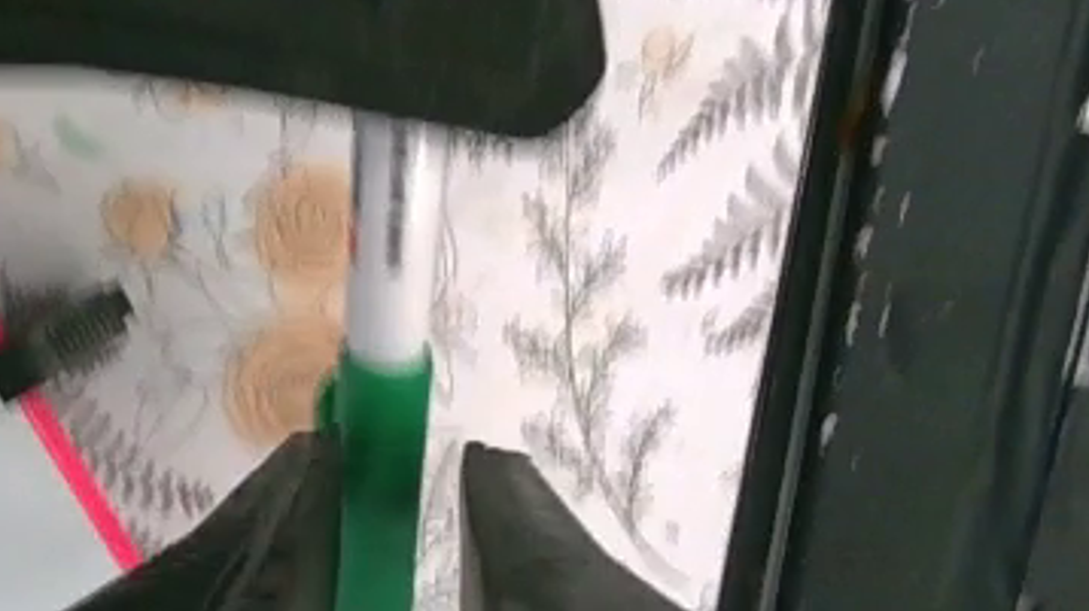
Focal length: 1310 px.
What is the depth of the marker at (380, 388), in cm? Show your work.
Actual size ≈ 1.1 cm
Endpoints: (331, 385), (431, 393)
Apparent size = √((431 − 331)² + (393 − 385)²) = 100 px
Depth = focal length × actual size ÷ apparent size = 1310 × 1.1 ÷ 100 = 14.4 cm
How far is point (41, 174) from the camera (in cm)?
30.3
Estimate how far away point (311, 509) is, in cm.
13.1
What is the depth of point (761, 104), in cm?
30.6
